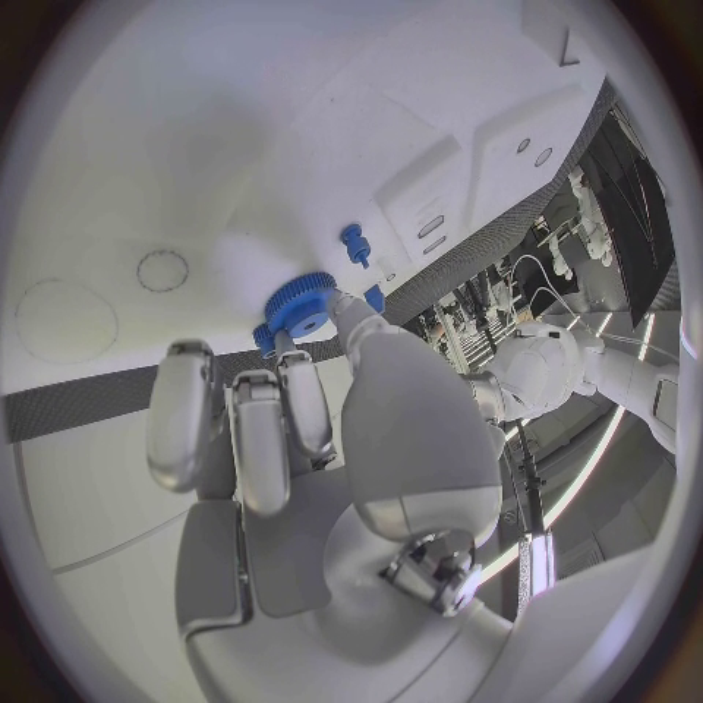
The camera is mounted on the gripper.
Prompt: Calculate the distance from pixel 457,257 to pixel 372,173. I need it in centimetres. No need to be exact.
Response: 26 centimetres.

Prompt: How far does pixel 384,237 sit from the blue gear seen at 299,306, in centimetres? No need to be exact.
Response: 7 centimetres.

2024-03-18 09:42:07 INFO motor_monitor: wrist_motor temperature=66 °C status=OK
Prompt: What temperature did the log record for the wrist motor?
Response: The log recorded a wrist motor temperature of 66 °C.

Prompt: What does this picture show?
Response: A fisheye view of a robotic hand gripping a blue gear at the edge of a white work surface.

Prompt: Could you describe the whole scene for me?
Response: A grey and white robotic hand reaches toward a white surface and holds a toothed blue part between its fingers. Other small blue parts are nearby, and the surface has outlined circles and shallow recesses. On the right, a white robot arm and bright strips of light can be seen in the background.

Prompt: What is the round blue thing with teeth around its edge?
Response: A gear

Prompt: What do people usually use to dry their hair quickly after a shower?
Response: A hair dryer

